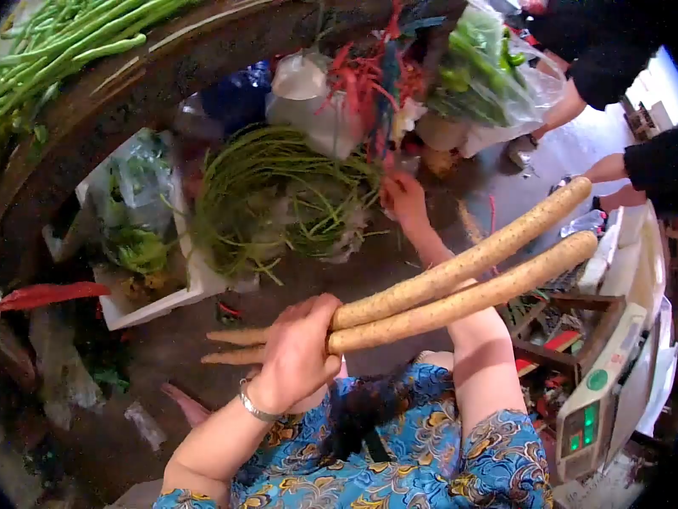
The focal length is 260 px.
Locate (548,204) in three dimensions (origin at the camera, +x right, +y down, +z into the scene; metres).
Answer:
(0.179, -0.042, 0.165)

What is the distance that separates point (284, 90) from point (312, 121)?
30.5 centimetres

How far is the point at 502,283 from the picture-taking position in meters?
0.195

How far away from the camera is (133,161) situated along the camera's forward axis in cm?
45.4

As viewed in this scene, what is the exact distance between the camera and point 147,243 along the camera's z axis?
527 mm

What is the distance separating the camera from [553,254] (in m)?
0.175

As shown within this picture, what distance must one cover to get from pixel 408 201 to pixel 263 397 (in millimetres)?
387

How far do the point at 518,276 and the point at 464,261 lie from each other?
5.6 centimetres

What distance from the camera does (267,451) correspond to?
10.23 inches

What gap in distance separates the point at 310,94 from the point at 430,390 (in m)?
0.426

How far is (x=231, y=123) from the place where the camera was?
1.673ft

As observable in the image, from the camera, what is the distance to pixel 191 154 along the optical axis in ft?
1.717

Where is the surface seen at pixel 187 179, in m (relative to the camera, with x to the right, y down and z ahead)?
(-0.363, -0.182, 0.533)

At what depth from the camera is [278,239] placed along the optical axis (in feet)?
2.234

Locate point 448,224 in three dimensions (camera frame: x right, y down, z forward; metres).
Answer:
(0.378, -0.102, 0.844)

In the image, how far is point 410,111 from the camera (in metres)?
0.371
